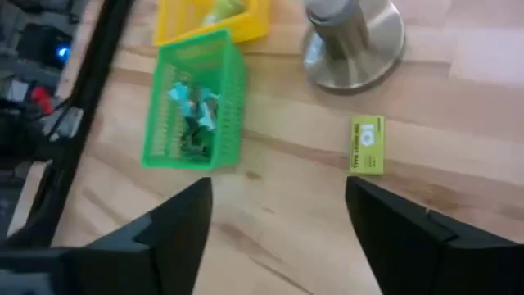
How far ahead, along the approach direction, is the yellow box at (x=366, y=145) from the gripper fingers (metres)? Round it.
0.12 m

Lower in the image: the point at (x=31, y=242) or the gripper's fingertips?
the point at (x=31, y=242)

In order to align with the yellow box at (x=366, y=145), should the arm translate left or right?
right

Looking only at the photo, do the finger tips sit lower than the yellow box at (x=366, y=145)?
yes

